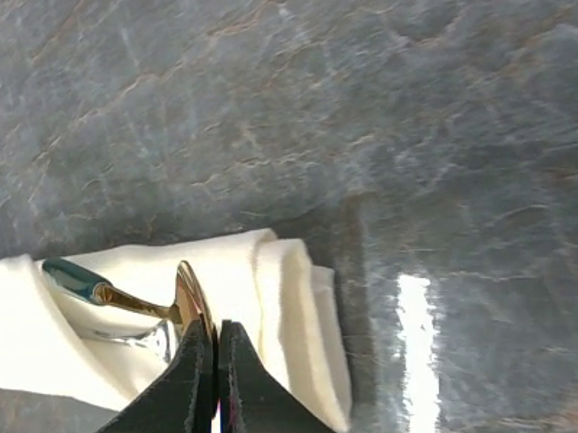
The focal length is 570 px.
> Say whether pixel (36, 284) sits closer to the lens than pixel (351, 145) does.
No
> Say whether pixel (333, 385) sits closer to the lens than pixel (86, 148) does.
Yes
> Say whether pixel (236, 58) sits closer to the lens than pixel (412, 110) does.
No
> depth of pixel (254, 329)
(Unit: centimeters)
Pixel (254, 329) sits about 20.3 centimeters away.
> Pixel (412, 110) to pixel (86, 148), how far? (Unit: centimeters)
I get 17.7 centimeters.
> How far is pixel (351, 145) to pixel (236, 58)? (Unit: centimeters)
6.2 centimeters
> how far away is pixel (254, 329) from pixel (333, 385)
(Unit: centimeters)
About 3.7 centimeters.
